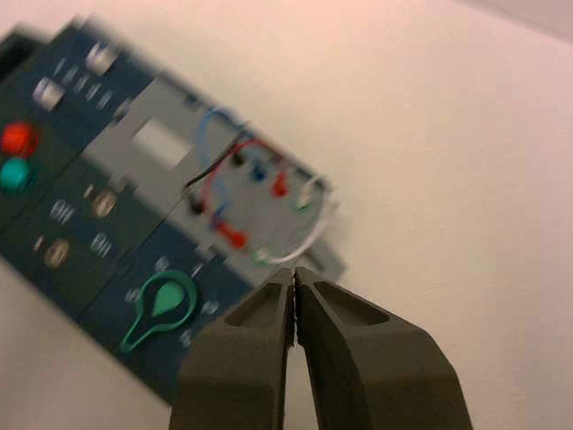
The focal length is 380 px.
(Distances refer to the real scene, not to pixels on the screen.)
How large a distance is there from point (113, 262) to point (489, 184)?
1.331 feet

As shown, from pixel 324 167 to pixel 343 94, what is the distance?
99 mm

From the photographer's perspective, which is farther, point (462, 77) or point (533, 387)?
point (462, 77)

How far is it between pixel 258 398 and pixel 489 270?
41.4cm

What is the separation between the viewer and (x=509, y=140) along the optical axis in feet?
1.517

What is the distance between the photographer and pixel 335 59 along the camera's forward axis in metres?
0.478

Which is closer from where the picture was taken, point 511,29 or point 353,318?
point 353,318

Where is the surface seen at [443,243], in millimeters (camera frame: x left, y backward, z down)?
(-171, -422, 31)

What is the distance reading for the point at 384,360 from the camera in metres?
0.073

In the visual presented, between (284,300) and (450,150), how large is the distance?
0.411m

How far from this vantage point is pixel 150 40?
46.7 cm

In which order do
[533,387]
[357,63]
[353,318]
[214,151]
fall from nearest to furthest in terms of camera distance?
[353,318]
[214,151]
[533,387]
[357,63]

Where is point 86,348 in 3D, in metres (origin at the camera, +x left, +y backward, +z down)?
(0.195, -0.360, 0.130)

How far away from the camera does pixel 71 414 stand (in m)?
0.343

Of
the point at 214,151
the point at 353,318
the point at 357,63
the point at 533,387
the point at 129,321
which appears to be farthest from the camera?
the point at 357,63

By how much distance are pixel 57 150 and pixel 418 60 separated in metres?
0.424

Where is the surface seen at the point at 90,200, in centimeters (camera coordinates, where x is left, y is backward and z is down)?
(16.6, -31.5, -1.3)

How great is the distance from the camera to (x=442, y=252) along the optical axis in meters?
0.419

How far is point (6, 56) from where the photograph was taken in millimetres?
354

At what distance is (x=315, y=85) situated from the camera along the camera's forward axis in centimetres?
46.6

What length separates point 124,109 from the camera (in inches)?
13.49

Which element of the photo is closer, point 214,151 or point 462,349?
point 214,151

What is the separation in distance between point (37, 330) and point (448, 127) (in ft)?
1.639
